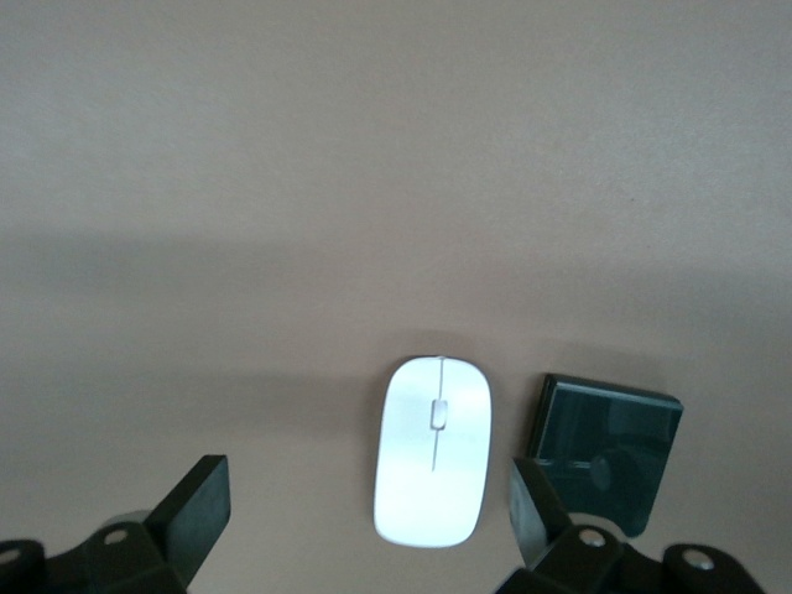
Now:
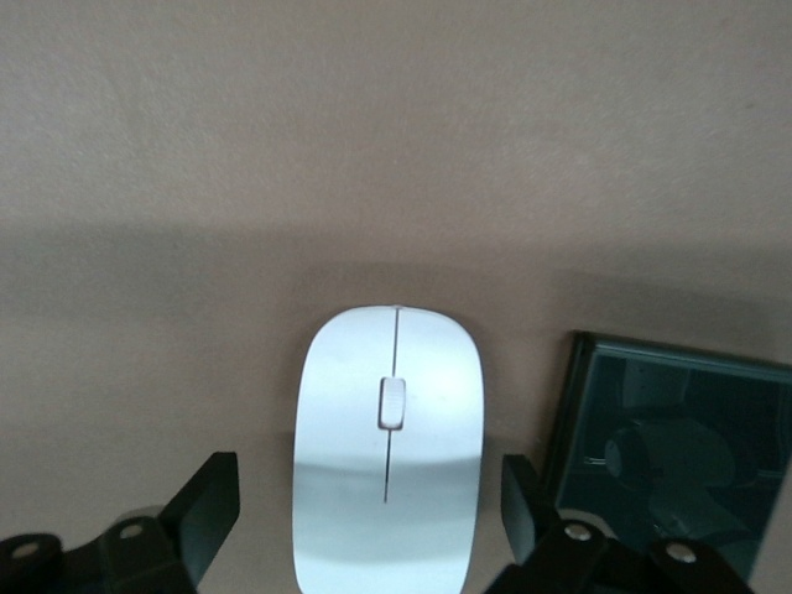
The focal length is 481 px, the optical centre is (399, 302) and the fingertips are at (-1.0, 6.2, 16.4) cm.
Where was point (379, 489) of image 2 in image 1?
[430, 463]
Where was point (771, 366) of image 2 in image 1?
[662, 397]
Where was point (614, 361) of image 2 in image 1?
[567, 393]
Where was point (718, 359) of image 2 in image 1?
[630, 392]
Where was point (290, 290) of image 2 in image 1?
[377, 345]
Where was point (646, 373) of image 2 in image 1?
[586, 400]
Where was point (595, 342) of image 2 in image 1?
[556, 380]
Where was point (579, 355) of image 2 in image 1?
[547, 389]
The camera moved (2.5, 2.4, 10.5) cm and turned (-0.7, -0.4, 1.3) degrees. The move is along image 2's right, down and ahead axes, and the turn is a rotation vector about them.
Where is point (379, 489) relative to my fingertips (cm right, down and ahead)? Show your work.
Match in image 1: (430, 463)
Lens distortion: small
Corrected for the turn = (430, 463) rotated by (0.7, 0.4, -1.3) degrees = (437, 456)
Shift in x = 437 − 379 = 58 px
Pixels from centre = 437 − 399 = 38 px
Depth = (focal length × move right − pixels from centre × move ahead) / shift = (481 × 2.5 − 38 × 10.5) / 58 = (1202.5 − 399) / 58 = 803.5 / 58 = 13.9 cm
Right of the camera = (x − centre x) × depth / focal length = (379 − 399) × 13.9 / 481 = -0.6 cm
Down from the camera = (y − centre y) × depth / focal length = (489 − 302) × 13.9 / 481 = 5.4 cm
From the fingertips = (right, down, depth) − fingertips = (-0.6, 5.4, 13.9) − (-1.0, 6.2, 16.4) = (0.4, -0.8, -2.5) cm
Would the fingertips close on that exact spot? maybe
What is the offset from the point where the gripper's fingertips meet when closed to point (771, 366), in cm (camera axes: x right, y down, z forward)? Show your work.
Match in image 1: (662, 397)
Lens distortion: small
Corrected for the turn = (662, 397) rotated by (0.7, 0.4, -1.3) degrees = (668, 385)
Shift in x = 668 − 771 = -103 px
Pixels from centre = 668 − 399 = 269 px
Depth = (focal length × move right − pixels from centre × move ahead) / shift = (481 × 2.5 − 269 × 10.5) / (-103) = (1202.5 − 2824.5) / (-103) = -1622 / (-103) = 15.7 cm
Right of the camera ≈ 12.3 cm
Down from the camera ≈ 2.1 cm
From the fingertips = (right, down, depth) − fingertips = (12.3, 2.1, 15.7) − (-1.0, 6.2, 16.4) = (13.3, -4.1, -0.7) cm
Would the fingertips close on that exact spot? no
